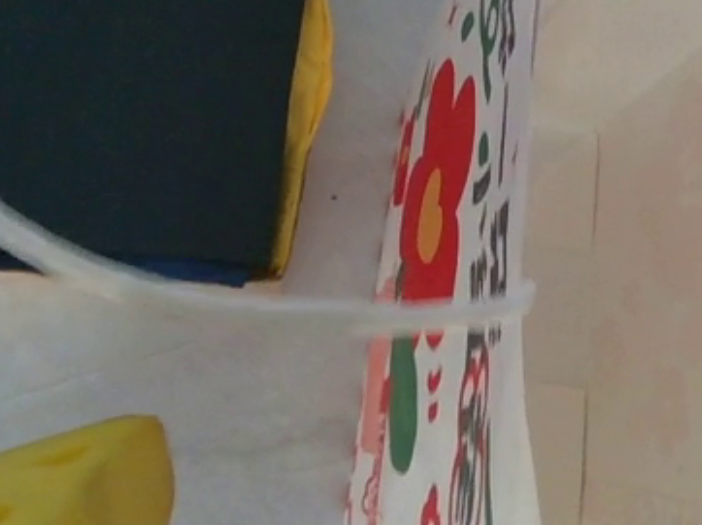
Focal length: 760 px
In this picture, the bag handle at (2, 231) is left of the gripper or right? left
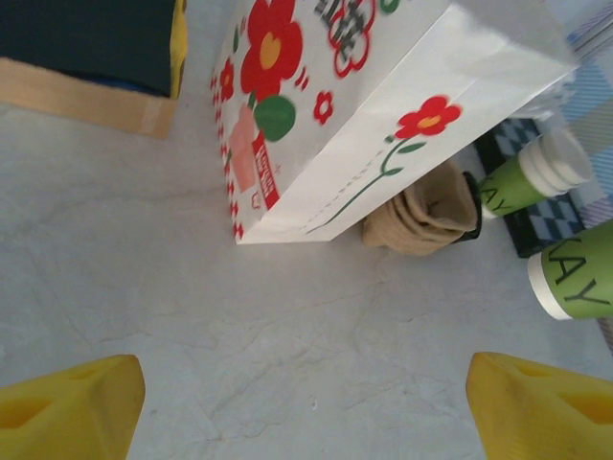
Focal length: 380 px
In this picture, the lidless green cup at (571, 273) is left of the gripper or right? right
